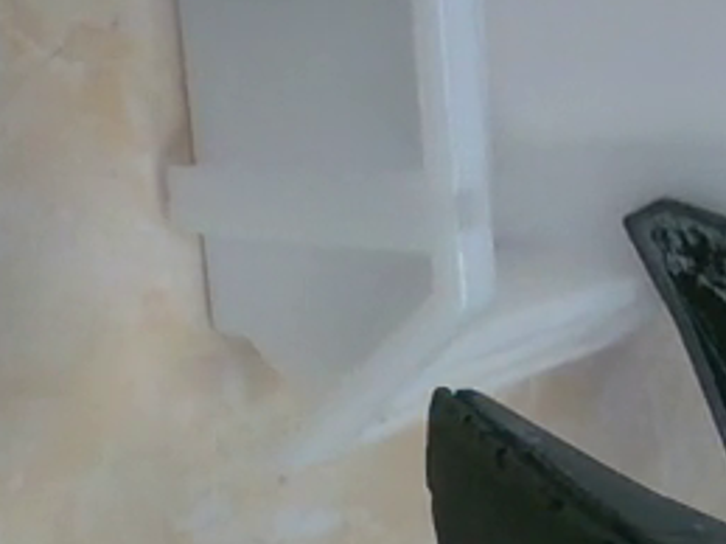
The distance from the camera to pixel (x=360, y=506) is 31.2 cm.
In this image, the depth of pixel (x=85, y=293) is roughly 24.6 cm.
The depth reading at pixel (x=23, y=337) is 23.6 cm.
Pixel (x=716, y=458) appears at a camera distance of 43.8 cm.
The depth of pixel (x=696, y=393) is 42.5 cm.
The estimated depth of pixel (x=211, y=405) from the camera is 27.3 cm.
